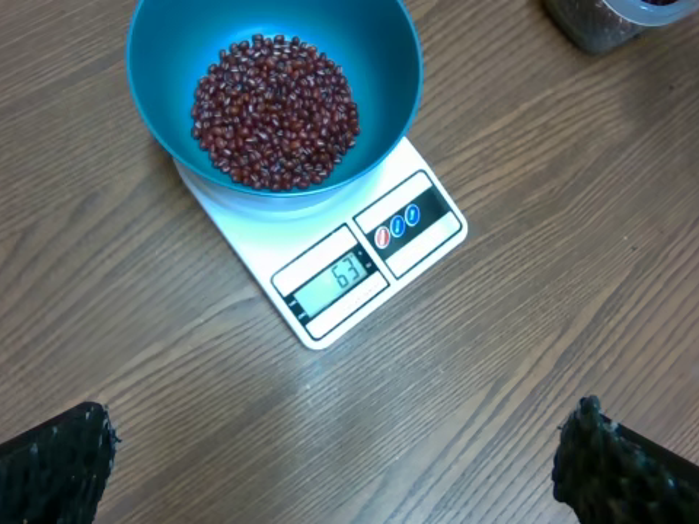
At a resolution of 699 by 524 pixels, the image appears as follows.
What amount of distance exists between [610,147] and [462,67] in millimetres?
146

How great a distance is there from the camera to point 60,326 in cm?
31.4

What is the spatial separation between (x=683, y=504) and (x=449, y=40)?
0.409 m

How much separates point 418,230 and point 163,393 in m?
0.210

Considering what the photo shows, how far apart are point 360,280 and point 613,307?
209 mm

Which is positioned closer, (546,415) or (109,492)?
(109,492)

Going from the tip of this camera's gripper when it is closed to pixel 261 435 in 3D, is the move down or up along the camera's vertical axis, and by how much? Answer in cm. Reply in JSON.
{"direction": "down", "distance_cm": 8.4}

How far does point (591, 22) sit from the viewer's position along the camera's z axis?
38.4 cm

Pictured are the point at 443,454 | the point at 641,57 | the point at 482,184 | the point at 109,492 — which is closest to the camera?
the point at 109,492

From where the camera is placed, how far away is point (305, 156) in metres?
0.315

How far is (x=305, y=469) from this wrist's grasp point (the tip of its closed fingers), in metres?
0.250

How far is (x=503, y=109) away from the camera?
1.306 feet

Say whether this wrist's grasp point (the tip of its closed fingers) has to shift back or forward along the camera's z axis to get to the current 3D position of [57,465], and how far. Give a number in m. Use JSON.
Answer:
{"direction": "back", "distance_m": 0.018}

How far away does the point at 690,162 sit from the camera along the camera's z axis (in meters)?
0.416

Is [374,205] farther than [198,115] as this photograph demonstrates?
Yes

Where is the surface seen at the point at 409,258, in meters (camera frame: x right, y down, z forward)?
(0.044, -0.003, 0.343)

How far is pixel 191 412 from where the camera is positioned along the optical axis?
315mm

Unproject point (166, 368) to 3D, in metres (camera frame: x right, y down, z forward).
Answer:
(-0.124, 0.073, 0.318)

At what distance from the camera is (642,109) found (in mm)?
420

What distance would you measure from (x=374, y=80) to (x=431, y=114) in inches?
3.12

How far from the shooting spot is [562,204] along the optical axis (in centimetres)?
38.9

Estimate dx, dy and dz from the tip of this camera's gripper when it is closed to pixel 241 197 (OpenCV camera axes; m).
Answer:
(-0.069, -0.076, 0.214)

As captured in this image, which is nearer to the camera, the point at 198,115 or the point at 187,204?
the point at 198,115

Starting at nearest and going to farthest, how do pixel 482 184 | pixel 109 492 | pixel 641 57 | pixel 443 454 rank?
pixel 109 492
pixel 443 454
pixel 482 184
pixel 641 57

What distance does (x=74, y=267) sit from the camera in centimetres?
32.2

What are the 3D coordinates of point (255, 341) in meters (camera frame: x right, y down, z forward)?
(-0.066, 0.056, 0.331)

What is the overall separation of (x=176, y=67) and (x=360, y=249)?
168 mm
